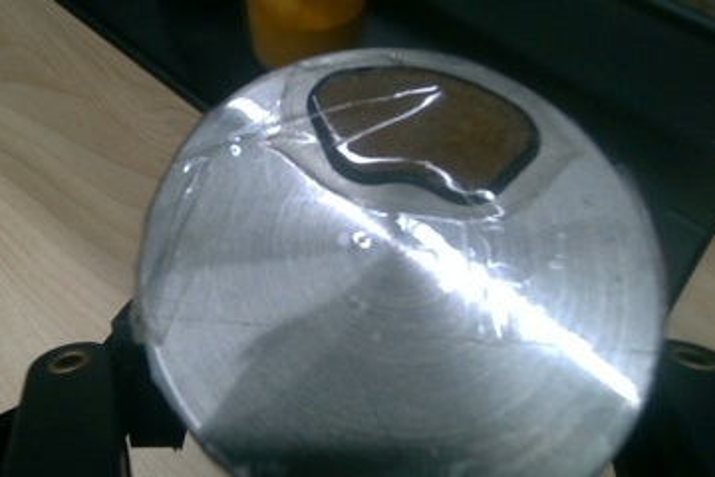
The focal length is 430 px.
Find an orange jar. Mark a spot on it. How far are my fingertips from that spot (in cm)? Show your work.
Where the fingertips would meet: pixel (339, 263), depth ≈ 11.2 cm
Orange jar: pixel (300, 28), depth ≈ 22.4 cm
Forward = object depth - fingertip depth = 22.4 - 11.2 = 11.2 cm
Right of the fingertips ≈ -1.1 cm
Down from the fingertips ≈ -11.6 cm
Distance = √(forward² + right² + down²) = √(11.2² + (-1.1)² + (-11.6)²) = 16.2 cm
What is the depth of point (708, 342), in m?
0.19
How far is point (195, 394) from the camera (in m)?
0.06
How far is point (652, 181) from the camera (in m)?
0.21
